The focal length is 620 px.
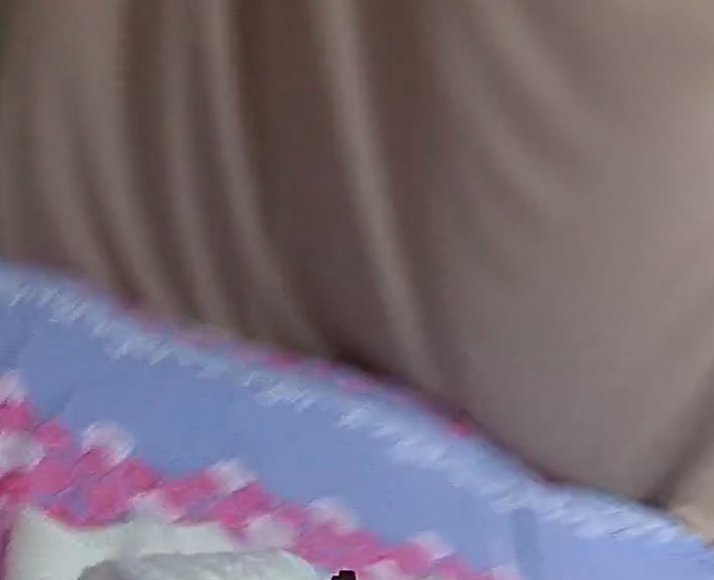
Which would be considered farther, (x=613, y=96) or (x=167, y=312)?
(x=167, y=312)

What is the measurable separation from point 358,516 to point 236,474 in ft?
0.370

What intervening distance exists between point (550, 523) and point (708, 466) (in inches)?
13.17

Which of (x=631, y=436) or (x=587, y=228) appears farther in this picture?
(x=631, y=436)

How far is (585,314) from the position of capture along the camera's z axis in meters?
0.677

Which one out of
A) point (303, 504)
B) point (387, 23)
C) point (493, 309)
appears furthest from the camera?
point (493, 309)

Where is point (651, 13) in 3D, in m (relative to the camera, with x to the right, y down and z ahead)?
(0.304, -0.303, 0.551)

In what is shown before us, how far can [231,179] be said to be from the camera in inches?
24.70

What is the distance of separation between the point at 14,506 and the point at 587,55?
616 mm

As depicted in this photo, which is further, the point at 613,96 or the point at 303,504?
the point at 613,96

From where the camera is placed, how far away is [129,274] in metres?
0.656

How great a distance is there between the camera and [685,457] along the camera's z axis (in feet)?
2.630

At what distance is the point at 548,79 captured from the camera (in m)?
0.568

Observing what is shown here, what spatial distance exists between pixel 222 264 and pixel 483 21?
1.227 feet

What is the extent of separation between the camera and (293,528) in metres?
0.432

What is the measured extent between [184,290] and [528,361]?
40.3cm

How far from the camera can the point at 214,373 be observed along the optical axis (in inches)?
21.37

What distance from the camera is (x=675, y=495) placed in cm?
80.7

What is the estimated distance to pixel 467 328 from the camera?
685 mm

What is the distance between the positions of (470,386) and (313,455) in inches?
10.56

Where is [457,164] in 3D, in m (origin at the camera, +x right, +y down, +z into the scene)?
(0.098, -0.125, 0.600)

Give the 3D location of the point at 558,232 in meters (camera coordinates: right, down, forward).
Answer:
(0.211, -0.067, 0.632)

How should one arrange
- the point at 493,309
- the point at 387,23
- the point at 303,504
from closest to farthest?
the point at 303,504 < the point at 387,23 < the point at 493,309
